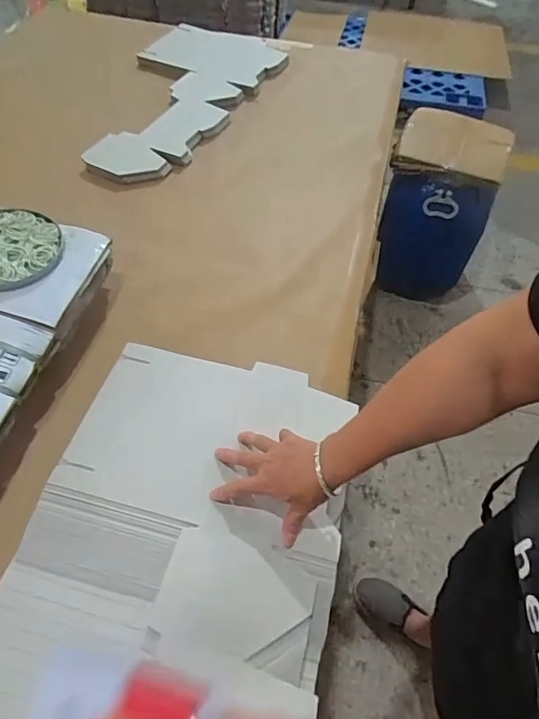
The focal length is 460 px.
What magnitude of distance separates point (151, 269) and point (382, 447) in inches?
20.30

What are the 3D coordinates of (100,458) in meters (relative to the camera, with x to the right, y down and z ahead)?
(-0.225, 0.130, 0.616)

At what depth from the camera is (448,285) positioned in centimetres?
175.2

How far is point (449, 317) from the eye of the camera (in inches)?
67.74

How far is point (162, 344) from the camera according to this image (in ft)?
2.52

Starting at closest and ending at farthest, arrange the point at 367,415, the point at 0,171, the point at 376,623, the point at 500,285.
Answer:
the point at 367,415, the point at 0,171, the point at 376,623, the point at 500,285

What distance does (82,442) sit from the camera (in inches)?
24.58

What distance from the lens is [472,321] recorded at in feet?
1.26

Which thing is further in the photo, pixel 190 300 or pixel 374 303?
pixel 374 303

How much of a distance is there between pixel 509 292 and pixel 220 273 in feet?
4.86

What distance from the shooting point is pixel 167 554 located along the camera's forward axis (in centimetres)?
55.6

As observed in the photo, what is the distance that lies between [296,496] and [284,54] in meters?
1.26

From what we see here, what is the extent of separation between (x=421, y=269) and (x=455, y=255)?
0.13 metres

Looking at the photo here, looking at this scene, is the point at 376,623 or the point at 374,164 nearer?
the point at 374,164

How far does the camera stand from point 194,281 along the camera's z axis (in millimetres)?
786

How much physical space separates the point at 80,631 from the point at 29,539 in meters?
0.12

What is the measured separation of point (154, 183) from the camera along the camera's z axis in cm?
97.5

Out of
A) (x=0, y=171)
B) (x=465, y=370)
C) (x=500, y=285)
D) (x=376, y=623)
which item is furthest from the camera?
(x=500, y=285)

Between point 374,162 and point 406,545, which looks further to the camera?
point 406,545

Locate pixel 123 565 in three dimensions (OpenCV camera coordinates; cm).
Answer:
(-17.1, 24.1, 55.3)

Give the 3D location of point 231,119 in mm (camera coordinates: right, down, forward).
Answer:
(-97, -608, 1111)

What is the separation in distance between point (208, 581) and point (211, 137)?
0.94 metres

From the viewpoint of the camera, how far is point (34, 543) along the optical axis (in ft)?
1.83
